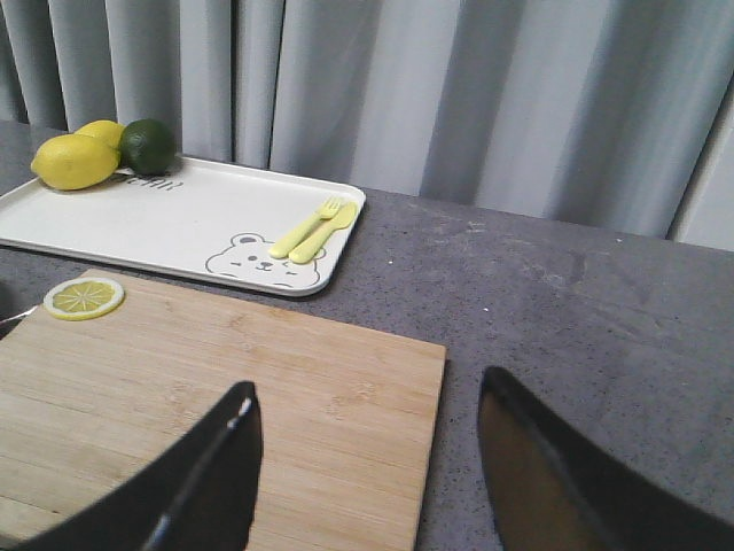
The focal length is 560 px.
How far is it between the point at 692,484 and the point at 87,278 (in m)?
0.489

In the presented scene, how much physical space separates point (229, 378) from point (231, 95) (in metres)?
0.490

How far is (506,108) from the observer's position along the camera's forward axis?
724mm

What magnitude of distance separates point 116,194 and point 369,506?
503 millimetres

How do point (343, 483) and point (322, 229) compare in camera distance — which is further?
point (322, 229)

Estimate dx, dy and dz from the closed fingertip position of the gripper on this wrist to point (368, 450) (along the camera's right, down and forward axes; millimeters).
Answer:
(0, 87, 243)

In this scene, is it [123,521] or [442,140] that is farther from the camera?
[442,140]

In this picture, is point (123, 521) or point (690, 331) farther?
point (690, 331)

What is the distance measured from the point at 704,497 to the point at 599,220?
1.504 feet

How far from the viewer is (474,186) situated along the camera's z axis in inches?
31.26

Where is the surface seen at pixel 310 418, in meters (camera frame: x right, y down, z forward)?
(-0.036, 0.105, 0.380)

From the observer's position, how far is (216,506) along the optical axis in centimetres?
8.1

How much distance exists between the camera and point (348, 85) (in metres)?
0.766

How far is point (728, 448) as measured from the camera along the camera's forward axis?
1.376ft

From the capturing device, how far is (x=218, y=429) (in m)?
0.091

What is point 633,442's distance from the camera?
0.415m

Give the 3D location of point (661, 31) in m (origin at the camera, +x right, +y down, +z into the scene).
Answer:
(0.340, -0.263, 0.650)

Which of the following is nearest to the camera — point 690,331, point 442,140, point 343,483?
point 343,483

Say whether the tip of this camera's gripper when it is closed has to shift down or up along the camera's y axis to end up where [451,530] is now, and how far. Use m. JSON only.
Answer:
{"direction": "down", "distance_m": 0.126}

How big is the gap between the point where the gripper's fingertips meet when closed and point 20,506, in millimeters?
286

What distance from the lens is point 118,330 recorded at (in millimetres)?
439

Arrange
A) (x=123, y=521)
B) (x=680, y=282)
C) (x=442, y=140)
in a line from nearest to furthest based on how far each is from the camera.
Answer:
(x=123, y=521)
(x=680, y=282)
(x=442, y=140)

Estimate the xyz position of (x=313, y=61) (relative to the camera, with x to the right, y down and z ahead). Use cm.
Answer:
(-6.4, -25.8, 73.0)

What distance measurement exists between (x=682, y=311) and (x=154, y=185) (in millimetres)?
614

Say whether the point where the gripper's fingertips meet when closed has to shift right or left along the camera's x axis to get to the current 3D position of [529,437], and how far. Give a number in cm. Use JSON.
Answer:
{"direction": "right", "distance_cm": 2.2}

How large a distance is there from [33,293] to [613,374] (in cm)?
49.9

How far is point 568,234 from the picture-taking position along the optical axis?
709 mm
